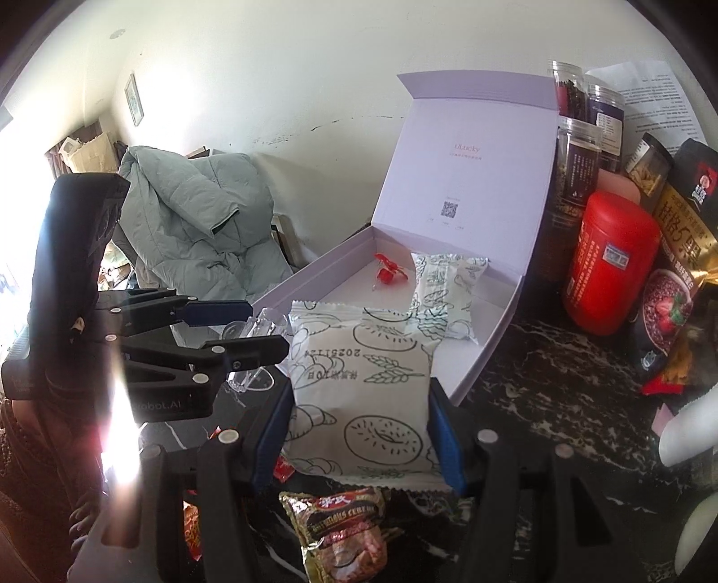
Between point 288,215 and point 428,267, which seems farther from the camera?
point 288,215

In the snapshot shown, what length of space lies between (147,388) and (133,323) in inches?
3.37

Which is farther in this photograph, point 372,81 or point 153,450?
point 372,81

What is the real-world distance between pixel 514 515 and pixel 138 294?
23.6 cm

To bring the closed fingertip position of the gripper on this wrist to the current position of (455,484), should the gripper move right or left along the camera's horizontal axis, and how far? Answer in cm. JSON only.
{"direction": "right", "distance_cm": 2.8}

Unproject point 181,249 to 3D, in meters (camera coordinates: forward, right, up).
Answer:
(0.630, -0.475, 0.167)

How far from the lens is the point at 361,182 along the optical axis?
24.08 inches

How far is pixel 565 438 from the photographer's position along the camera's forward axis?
179 mm

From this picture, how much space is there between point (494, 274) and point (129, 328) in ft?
1.131

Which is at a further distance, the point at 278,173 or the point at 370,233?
the point at 278,173

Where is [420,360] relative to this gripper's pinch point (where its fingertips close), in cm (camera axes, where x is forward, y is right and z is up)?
(-2.3, 2.4, 1.7)

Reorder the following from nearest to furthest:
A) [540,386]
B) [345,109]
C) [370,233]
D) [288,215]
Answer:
1. [540,386]
2. [370,233]
3. [345,109]
4. [288,215]

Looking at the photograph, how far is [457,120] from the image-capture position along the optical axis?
29.1cm

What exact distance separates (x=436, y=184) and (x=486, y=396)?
0.852 ft

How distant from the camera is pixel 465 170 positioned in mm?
292

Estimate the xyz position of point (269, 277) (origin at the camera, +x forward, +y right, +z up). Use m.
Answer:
(0.833, -0.272, 0.103)

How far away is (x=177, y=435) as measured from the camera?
0.244 metres

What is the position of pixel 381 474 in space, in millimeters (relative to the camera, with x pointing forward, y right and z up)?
(91, 10, -62)

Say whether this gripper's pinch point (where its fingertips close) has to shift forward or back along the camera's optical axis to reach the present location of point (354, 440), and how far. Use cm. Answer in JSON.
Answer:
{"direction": "back", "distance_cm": 3.7}

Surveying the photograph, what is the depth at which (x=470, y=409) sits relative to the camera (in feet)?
0.748

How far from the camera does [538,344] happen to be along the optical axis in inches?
10.23

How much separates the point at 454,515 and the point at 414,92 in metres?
0.514

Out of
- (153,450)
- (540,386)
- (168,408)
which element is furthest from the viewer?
(540,386)

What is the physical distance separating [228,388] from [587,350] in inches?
16.73

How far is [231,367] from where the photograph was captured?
13.4 cm

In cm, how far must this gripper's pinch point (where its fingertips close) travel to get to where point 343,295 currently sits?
24.4

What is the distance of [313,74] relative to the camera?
1.517 ft
